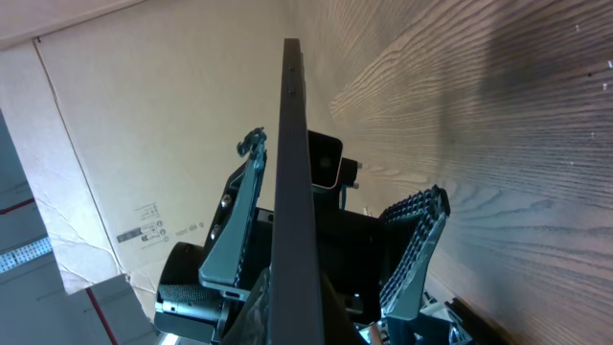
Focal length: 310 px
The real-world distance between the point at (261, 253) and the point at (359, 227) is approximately 6.9cm.
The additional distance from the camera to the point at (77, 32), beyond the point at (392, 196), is 20.8cm.
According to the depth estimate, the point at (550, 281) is 24.4cm from the camera.
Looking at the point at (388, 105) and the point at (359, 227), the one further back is the point at (388, 105).
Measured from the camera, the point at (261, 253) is 19.0cm away.
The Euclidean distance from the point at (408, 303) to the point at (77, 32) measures 98.5cm.
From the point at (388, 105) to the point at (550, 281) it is 26.2cm.
